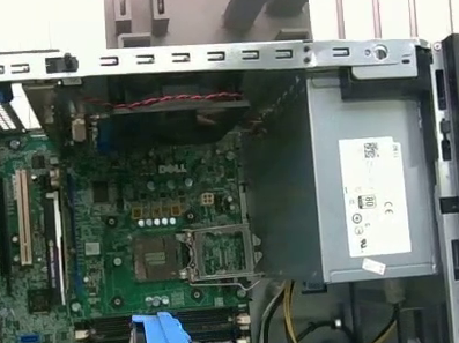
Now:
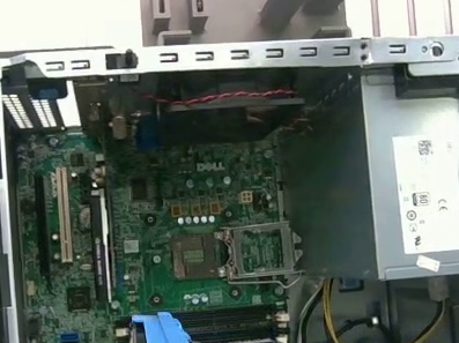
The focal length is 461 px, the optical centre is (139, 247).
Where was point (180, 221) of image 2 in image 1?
[141, 223]
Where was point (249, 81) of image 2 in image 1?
[192, 84]
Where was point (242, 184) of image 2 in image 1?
[203, 186]
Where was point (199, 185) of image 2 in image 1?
[160, 187]
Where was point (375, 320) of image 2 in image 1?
[338, 322]
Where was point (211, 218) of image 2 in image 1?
[171, 220]
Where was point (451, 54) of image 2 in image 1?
[395, 57]
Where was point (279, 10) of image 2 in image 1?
[241, 13]
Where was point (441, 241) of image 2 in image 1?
[386, 244]
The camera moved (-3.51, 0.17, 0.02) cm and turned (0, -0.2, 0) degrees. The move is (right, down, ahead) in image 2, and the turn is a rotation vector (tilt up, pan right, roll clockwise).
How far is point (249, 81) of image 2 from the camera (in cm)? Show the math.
Match in image 1: (192, 84)
Lens distortion: small
Without the rotation = (192, 84) rotated by (0, 0.2, 0) degrees = (194, 84)
Shift in x = 194 - 249 = -55 px
Pixels from centre = 194 - 139 = 55 px
Depth = (focal length * move right - pixels from centre * move ahead) / shift = (461 * (-3.51) - 55 * 0.02) / (-55) = (-1618.11 - 1.1) / (-55) = -1619.21 / (-55) = 29.4 cm
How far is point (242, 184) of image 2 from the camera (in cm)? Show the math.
Match in image 1: (203, 186)
Lens distortion: small
Without the rotation = (203, 186) rotated by (0, 0.2, 0) degrees = (205, 186)
Shift in x = 205 - 242 = -37 px
Pixels from centre = 205 - 139 = 66 px
Depth = (focal length * move right - pixels from centre * move ahead) / shift = (461 * (-3.51) - 66 * 0.02) / (-37) = (-1618.11 - 1.32) / (-37) = -1619.43 / (-37) = 43.8 cm
